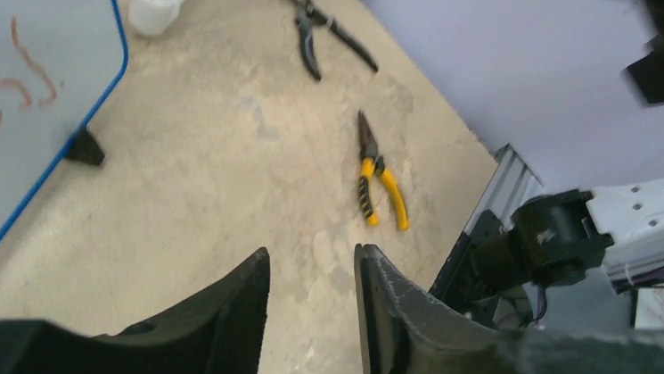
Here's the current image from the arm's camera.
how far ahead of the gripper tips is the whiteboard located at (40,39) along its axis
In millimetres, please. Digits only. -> 128
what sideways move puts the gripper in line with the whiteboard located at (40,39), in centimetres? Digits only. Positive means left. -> +16.3
